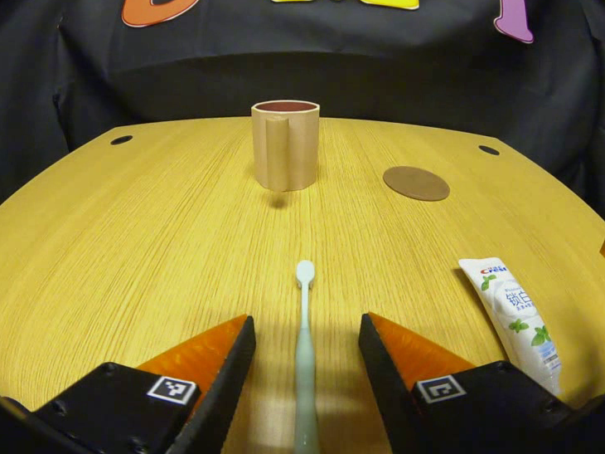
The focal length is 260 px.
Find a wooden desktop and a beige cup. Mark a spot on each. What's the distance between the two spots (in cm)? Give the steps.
Wooden desktop: at (115, 258), depth ≈ 18.6 cm
Beige cup: at (285, 144), depth ≈ 22.9 cm
Offset across the image ≈ 18.9 cm
Depth offset = 22.9 - 18.6 = 4.3 cm
Straight-line distance = √(offset across the image² + depth offset²) = √(18.9² + 4.3²) = 19.4 cm
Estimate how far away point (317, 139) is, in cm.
27.2
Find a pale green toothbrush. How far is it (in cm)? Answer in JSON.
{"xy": [305, 374], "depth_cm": 12.4}
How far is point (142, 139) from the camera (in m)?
0.434
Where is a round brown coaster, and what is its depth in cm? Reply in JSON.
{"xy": [416, 183], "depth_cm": 31.4}
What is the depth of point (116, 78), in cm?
44.6
